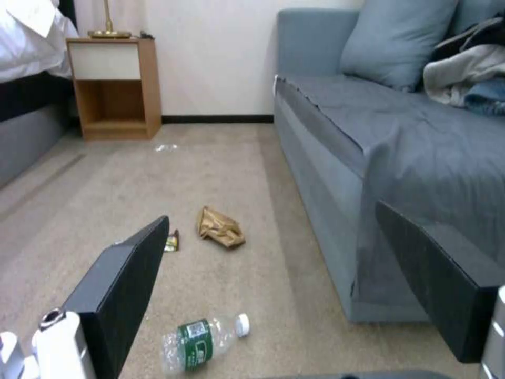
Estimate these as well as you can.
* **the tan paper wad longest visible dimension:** 161mm
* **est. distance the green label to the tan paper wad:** 338mm
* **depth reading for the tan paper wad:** 792mm
